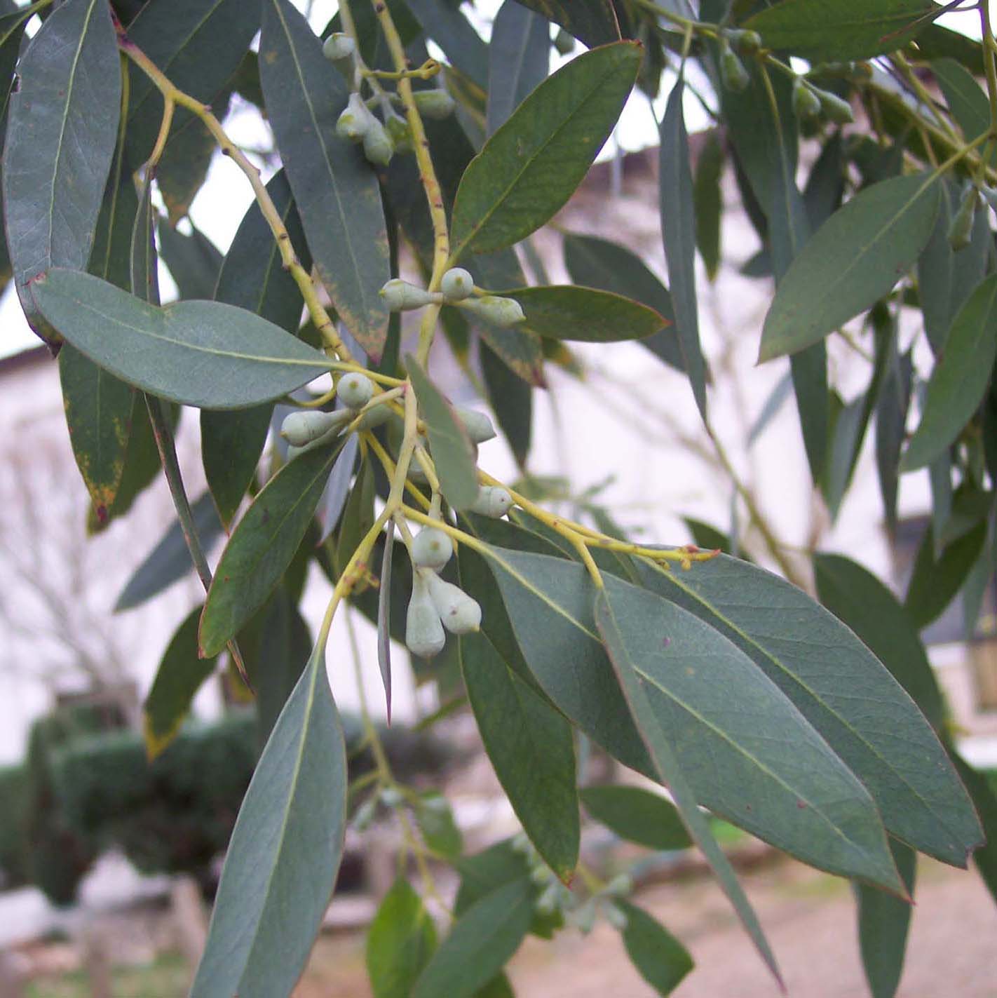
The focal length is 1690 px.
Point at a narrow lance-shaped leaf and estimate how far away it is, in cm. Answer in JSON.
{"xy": [695, 716], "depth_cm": 29.6}
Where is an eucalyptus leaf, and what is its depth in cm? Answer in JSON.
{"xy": [177, 342], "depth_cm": 31.7}
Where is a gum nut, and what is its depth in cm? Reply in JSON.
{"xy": [423, 623], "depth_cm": 29.9}
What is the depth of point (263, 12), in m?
0.414
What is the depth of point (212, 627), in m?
0.313
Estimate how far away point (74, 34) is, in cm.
37.8
